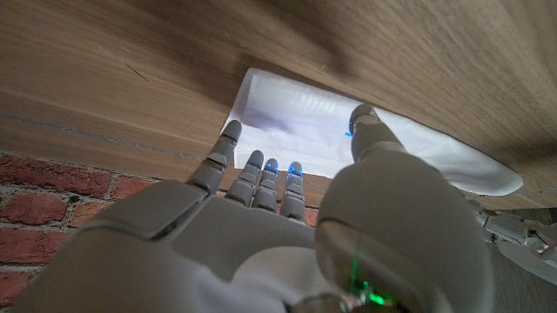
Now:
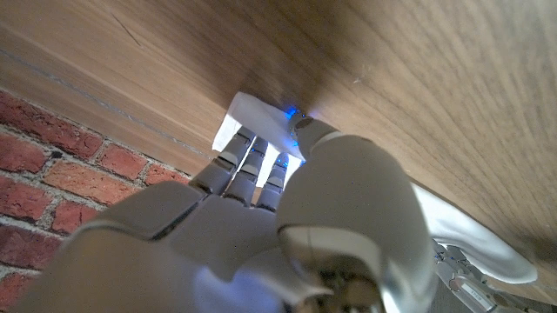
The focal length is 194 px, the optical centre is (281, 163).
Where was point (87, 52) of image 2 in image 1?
[99, 98]
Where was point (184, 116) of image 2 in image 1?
[189, 129]
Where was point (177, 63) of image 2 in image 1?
[181, 87]
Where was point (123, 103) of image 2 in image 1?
[131, 134]
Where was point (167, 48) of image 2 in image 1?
[172, 78]
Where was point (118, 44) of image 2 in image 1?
[129, 85]
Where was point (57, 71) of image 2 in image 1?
[69, 122]
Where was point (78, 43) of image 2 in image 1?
[92, 93]
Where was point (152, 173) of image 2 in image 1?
hidden
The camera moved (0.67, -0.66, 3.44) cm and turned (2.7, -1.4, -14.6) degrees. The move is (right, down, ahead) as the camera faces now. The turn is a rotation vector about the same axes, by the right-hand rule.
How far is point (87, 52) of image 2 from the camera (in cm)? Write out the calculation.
In image 1: (99, 98)
Lens distortion: small, but non-square pixels can throw off triangulation
Estimated depth ~ 15.0 cm
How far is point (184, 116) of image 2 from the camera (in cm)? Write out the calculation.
In image 1: (189, 129)
Lens distortion: small
Corrected for the turn = (189, 129) rotated by (-2.7, 1.4, 14.6) degrees = (206, 118)
Shift in x = 206 - 184 = 22 px
Pixels from centre = 206 - 281 = -75 px
Depth = (focal length * move right - pixels from centre * move ahead) / shift = (194 * 0.67 - (-75) * 3.44) / 22 = (129.98 - (-258)) / 22 = 387.98 / 22 = 17.6 cm
